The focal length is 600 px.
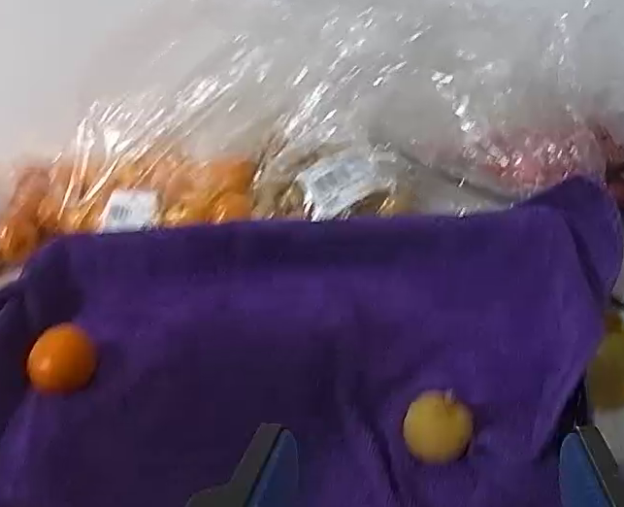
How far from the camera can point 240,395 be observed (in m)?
0.291

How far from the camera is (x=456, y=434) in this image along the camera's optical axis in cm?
22.5

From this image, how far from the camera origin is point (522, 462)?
0.691 ft

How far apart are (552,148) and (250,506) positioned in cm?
29.5

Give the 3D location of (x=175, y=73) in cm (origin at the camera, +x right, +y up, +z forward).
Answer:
(-10.7, 13.5, 43.3)

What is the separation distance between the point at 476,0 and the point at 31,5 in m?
0.393

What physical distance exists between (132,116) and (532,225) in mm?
310

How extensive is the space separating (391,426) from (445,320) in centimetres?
7.2

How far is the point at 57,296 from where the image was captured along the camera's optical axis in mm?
373

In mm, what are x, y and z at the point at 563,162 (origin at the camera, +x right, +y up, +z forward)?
(142, 54, 318)

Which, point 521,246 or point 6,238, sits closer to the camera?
point 521,246

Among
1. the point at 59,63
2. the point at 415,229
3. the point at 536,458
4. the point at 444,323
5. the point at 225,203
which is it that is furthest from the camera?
the point at 59,63

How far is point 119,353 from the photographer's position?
0.338 metres

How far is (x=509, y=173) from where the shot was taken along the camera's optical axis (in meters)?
0.343

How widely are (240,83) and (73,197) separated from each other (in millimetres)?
164

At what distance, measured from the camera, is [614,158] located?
0.990ft

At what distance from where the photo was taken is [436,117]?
0.364 metres

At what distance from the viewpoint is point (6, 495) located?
0.269m

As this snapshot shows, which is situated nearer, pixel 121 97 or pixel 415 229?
pixel 415 229

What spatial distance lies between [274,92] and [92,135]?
0.505ft

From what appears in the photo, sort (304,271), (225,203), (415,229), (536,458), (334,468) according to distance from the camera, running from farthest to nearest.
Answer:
1. (225,203)
2. (304,271)
3. (415,229)
4. (334,468)
5. (536,458)

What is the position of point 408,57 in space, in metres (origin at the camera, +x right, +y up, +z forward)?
(0.059, 0.127, 0.370)

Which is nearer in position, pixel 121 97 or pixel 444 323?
pixel 444 323
